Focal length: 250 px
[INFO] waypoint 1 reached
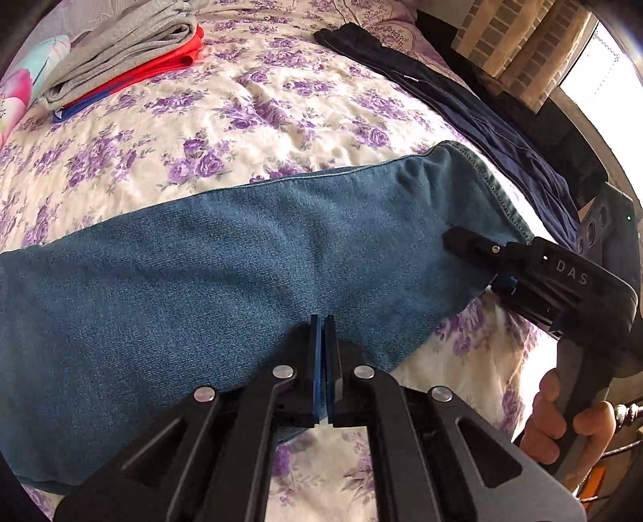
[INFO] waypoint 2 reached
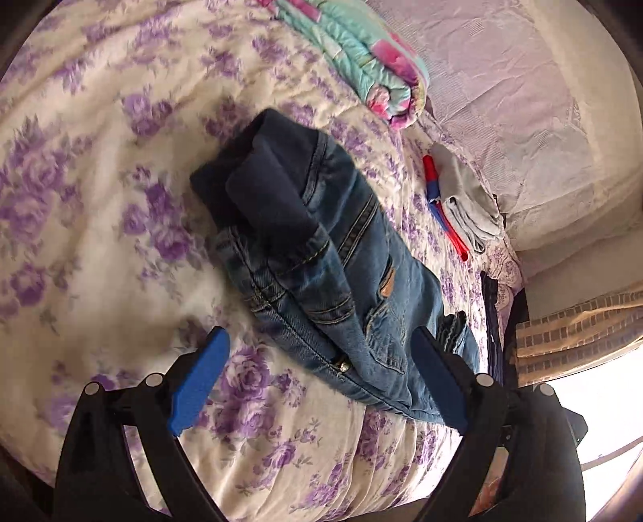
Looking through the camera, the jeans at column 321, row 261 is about 10.7 cm away.
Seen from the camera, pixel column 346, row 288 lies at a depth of 11.6 cm.
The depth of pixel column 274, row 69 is 20.5 cm.
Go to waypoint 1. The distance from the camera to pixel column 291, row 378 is 7.3 cm.
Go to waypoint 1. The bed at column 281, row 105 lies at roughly 20.1 cm from the camera.
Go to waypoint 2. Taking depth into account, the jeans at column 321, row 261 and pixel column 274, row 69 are 23.8 cm apart.
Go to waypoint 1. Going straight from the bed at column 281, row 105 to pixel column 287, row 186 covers 13.1 cm.
